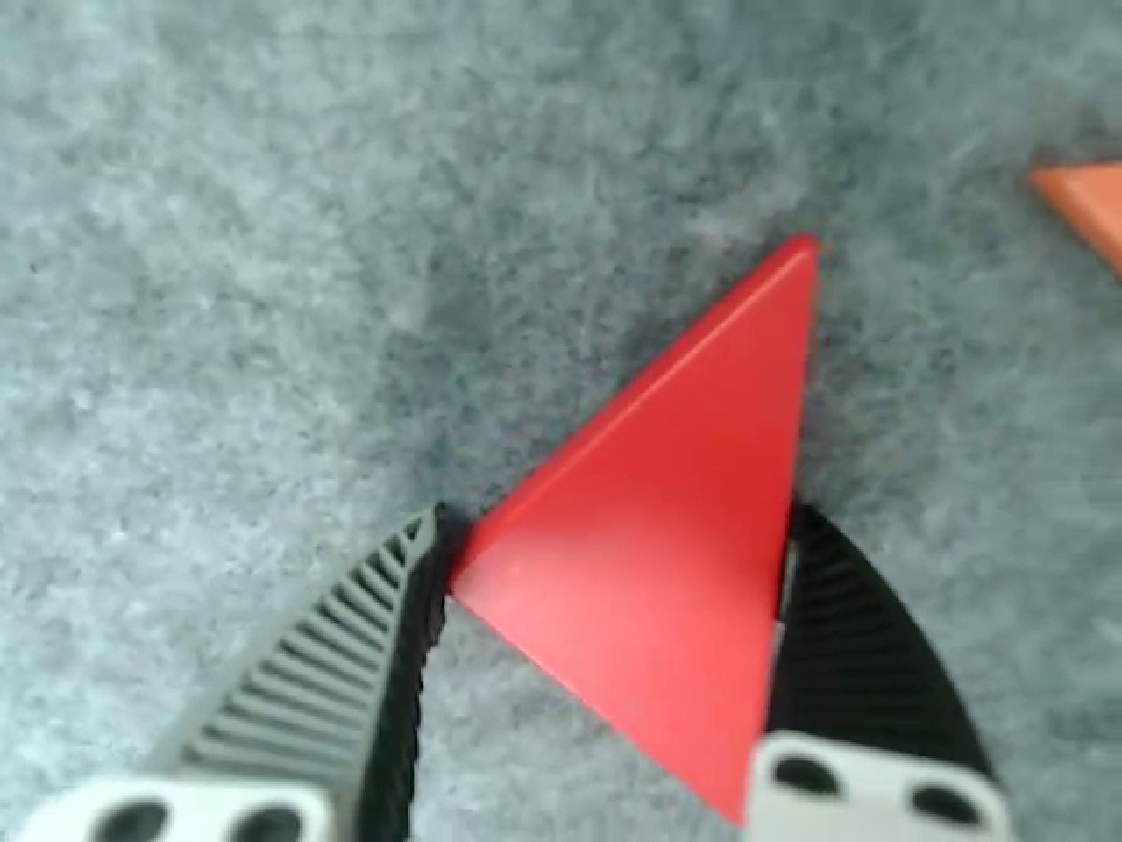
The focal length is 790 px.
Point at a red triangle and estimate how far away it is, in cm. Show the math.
Position in the image: (624, 569)
Edge pixels: (509, 497), (784, 530)
Apparent size = √((784 - 509)² + (530 - 497)²) = 277 px
Actual size ≈ 3.9 cm
Distance from the camera = focal length · actual size / apparent size = 790 · 3.9 / 277 = 11.1 cm
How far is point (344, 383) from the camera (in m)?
0.11
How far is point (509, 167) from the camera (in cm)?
9.6
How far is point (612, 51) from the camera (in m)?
0.09
